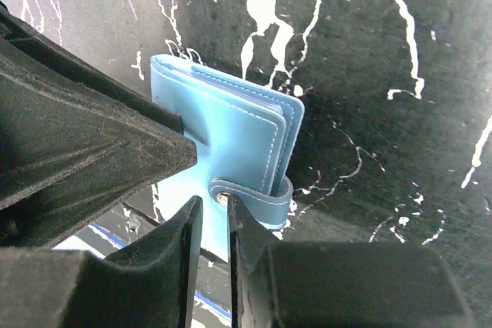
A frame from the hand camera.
Q: Measured only along the gripper's pointing direction, how far away from the fingertips is the blue card holder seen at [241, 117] in centimeters?
A: 1.2 centimeters.
Q: Determine whether the blue card holder is positioned to the right of the gripper in the frame.
1) No 2) Yes
A: 2
